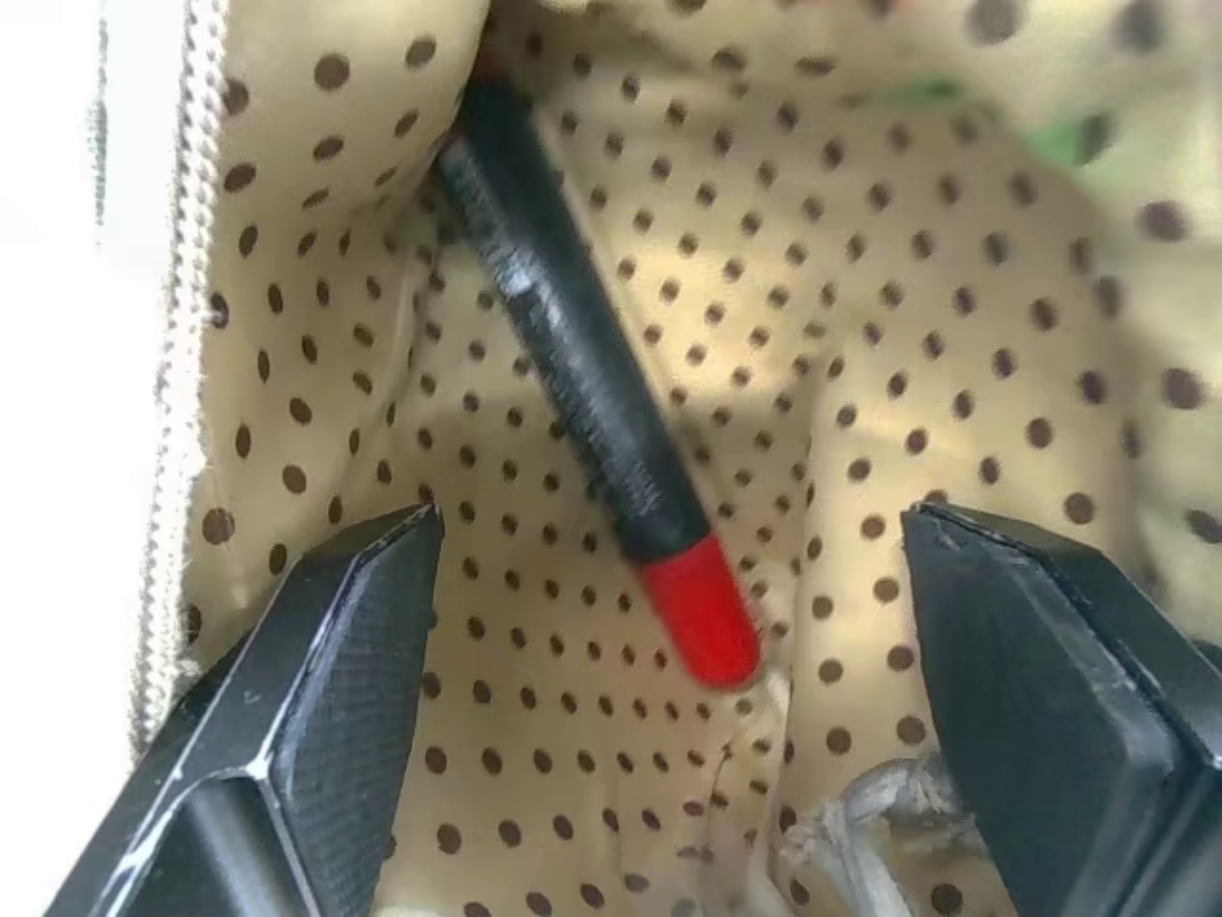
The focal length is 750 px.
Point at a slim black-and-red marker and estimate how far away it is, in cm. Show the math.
Position in the image: (590, 411)
Endpoints: (553, 406), (641, 367)
Size in pixels = sqrt((641 - 553)^2 + (406 - 367)^2) = 96 px
True size ≈ 1.7 cm
Distance from the camera = focal length * true size / size in pixels = 750 * 1.7 / 96 = 13.3 cm
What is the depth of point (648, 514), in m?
0.14
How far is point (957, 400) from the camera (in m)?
0.11
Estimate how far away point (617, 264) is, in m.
0.13
